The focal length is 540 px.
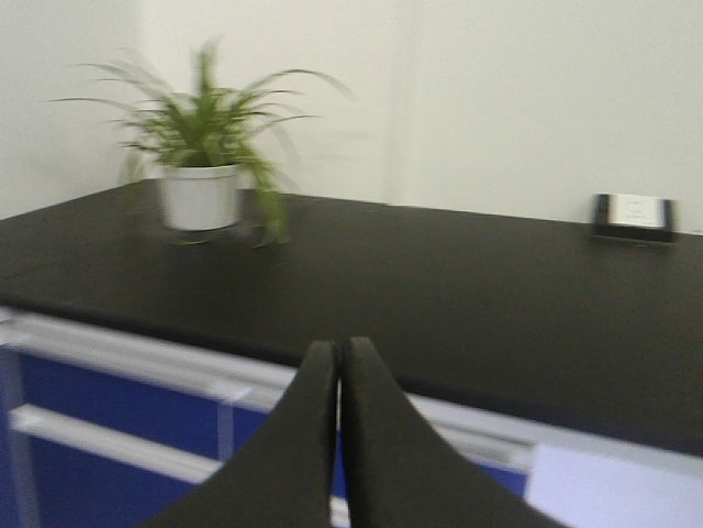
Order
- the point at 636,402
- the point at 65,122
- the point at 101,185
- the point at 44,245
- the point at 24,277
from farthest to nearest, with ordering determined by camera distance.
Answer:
the point at 101,185 > the point at 65,122 > the point at 44,245 > the point at 24,277 > the point at 636,402

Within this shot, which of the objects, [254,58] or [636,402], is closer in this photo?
[636,402]

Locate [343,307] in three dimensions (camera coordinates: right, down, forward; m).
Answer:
(0.006, 0.099, 0.796)

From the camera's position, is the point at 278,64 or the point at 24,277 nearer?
the point at 24,277

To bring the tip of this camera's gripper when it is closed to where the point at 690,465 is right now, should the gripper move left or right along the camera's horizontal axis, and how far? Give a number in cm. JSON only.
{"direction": "right", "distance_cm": 34.4}

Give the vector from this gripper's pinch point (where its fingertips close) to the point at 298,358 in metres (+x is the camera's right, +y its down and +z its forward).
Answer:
(-0.051, 0.115, 0.549)

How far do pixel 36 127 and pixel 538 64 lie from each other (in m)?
1.040

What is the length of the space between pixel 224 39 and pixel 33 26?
17.66 inches

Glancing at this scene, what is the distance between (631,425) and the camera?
0.557 meters

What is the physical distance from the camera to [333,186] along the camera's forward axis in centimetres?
136.6

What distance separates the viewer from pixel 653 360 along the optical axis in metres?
0.672

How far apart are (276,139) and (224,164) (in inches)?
12.90

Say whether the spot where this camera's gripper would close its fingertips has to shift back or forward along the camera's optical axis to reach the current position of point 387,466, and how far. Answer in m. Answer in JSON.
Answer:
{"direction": "back", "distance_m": 0.049}

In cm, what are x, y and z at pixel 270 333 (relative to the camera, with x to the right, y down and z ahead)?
(-9.1, 12.4, 72.1)

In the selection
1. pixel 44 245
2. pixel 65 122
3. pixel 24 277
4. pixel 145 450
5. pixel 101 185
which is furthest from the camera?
pixel 101 185

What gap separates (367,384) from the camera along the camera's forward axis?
0.313 feet

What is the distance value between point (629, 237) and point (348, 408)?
1.142 m

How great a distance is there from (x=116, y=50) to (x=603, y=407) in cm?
124.0

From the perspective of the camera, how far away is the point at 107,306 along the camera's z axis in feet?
2.615

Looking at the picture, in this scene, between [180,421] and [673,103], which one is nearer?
[180,421]

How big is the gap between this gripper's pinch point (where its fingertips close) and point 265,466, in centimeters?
5.1

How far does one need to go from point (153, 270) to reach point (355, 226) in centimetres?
42.6

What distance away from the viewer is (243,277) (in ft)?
2.934

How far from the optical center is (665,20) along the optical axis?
1022 mm

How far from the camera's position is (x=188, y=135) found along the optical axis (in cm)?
106.7

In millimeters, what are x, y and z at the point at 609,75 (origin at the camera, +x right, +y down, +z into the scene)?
(531, -324, 1079)

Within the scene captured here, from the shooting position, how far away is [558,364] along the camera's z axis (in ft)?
2.152
